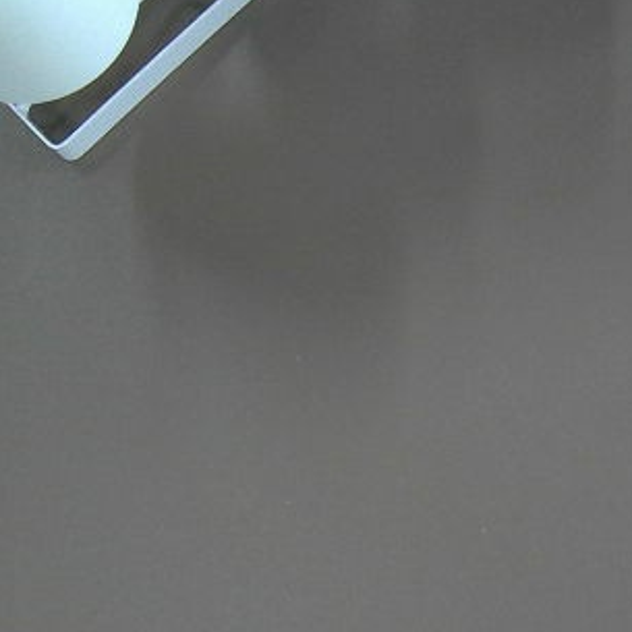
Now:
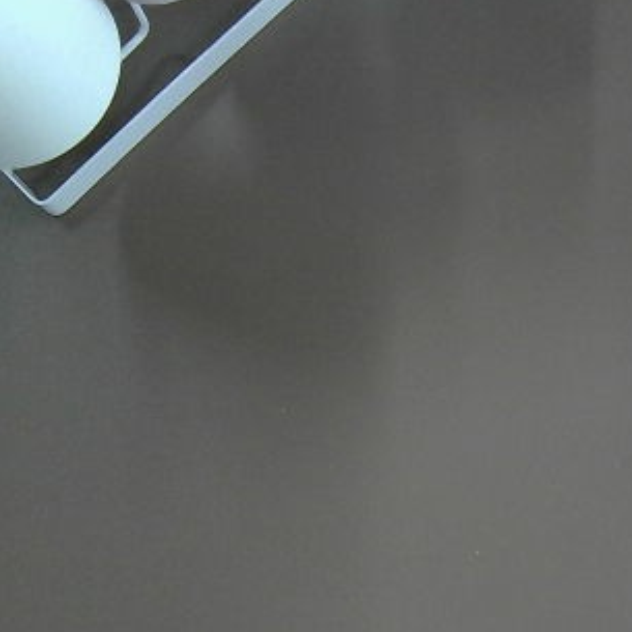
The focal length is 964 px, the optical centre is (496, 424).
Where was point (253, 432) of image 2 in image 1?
[266, 380]
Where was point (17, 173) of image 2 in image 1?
[32, 112]
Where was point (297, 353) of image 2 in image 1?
[311, 302]
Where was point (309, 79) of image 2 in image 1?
[325, 27]
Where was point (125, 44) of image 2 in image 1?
out of view
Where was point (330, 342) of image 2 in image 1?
[344, 292]
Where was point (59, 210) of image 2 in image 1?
[73, 155]
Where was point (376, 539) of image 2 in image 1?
[388, 489]
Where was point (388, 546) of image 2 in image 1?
[400, 495]
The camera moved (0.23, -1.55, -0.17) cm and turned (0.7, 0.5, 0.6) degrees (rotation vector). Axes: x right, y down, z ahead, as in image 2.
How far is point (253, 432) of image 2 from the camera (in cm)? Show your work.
Same point in image 1: (266, 380)
Lens distortion: small
Corrected for the turn = (266, 380) rotated by (-0.7, -0.5, -0.6) degrees = (257, 394)
Parallax in y = 394 - 432 = -38 px
Pixels from centre = 394 - 424 = -30 px
Depth = (focal length * move down - pixels from centre * move ahead) / parallax = (964 * (-1.55) - (-30) * (-0.17)) / (-38) = (-1494.2 - 5.1) / (-38) = -1499.3 / (-38) = 39.5 cm
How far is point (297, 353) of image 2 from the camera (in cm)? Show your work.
Same point in image 1: (311, 302)
Lens distortion: small
Corrected for the turn = (311, 302) rotated by (-0.7, -0.5, -0.6) degrees = (301, 316)
Parallax in y = 316 - 353 = -37 px
Pixels from centre = 316 - 424 = -108 px
Depth = (focal length * move down - pixels from centre * move ahead) / parallax = (964 * (-1.55) - (-108) * (-0.17)) / (-37) = (-1494.2 - 18.36) / (-37) = -1512.56 / (-37) = 40.9 cm
